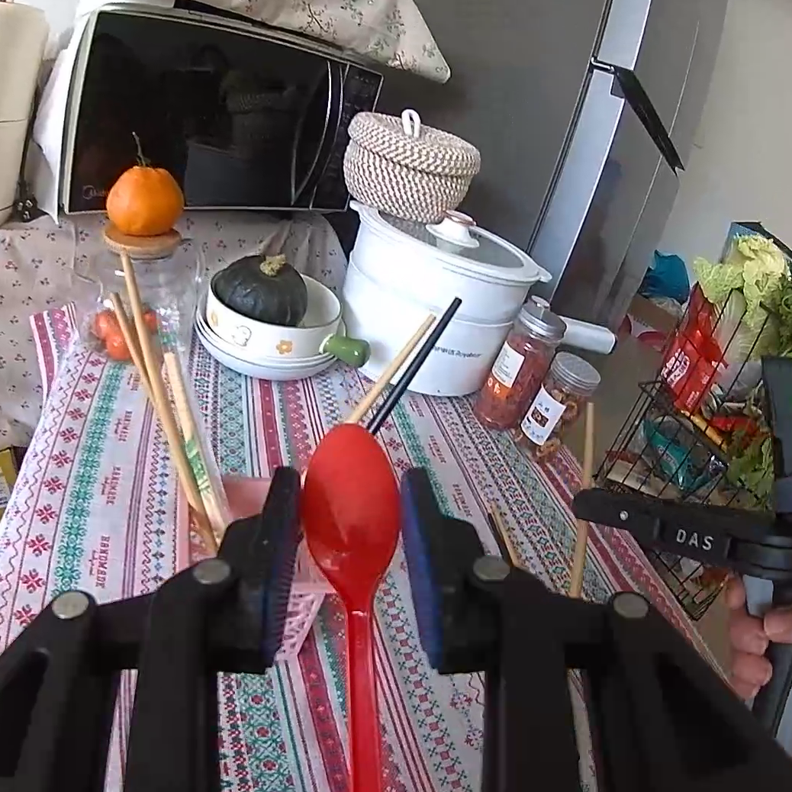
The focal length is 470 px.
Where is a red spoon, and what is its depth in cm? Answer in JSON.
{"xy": [350, 494], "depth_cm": 11.7}
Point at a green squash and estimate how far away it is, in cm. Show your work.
Position in the image: (261, 288)
Edge pixels: (213, 278), (308, 295)
Size in pixels = √((308 - 213)² + (295 - 278)²) = 97 px
Actual size ≈ 10.2 cm
Distance from the camera = focal length · actual size / size in pixels = 470 · 10.2 / 97 = 49.4 cm
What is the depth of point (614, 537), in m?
0.410
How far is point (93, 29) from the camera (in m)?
0.339
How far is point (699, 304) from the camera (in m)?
0.475
